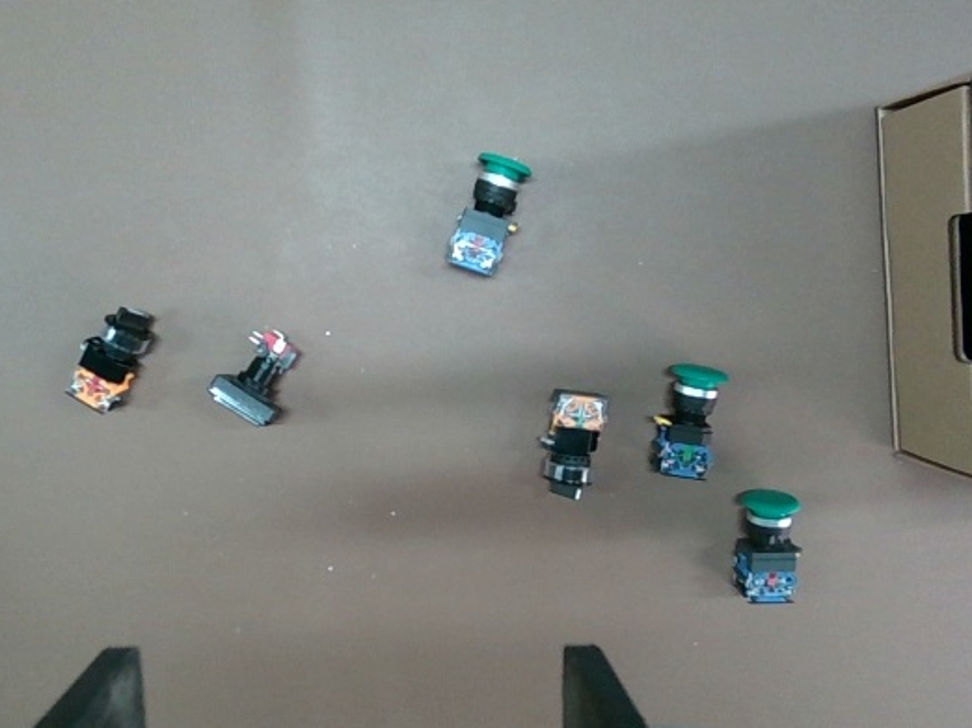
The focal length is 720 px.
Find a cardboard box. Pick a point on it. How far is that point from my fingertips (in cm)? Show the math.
Where the fingertips would meet: pixel (350, 669), depth ~ 16.4 cm
Cardboard box: pixel (937, 293), depth ~ 44.8 cm
Forward = object depth - fingertip depth = 44.8 - 16.4 = 28.4 cm
Right of the fingertips ~ 35.0 cm
Down from the fingertips ~ -13.1 cm
Total distance = sqrt(forward**2 + right**2 + down**2) = sqrt(28.4**2 + 35.0**2 + (-13.1)**2) = 46.9 cm
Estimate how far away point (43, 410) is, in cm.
55.9
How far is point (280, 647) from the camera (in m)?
0.580
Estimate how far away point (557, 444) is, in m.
0.513
